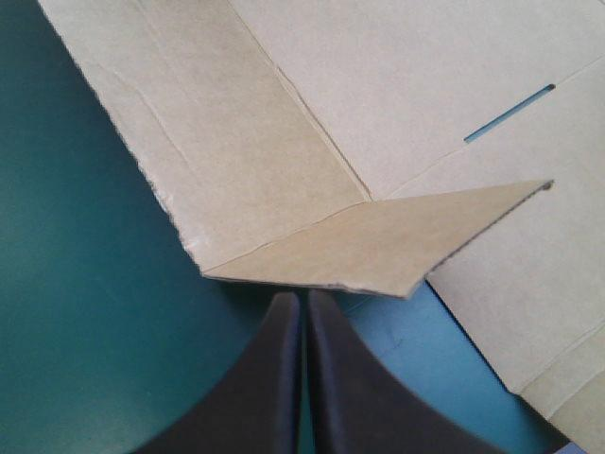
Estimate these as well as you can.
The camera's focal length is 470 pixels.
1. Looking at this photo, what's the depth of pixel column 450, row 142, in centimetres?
Around 24.0 cm.
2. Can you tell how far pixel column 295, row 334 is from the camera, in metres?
It's roughly 0.094 m from the lens.
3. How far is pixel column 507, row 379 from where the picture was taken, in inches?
I'd estimate 8.0 in.
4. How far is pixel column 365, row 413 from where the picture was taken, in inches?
It's 2.6 in away.
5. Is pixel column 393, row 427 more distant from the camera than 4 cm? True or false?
true
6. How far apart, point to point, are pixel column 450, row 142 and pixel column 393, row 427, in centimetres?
Roughly 19.8 cm in a straight line.
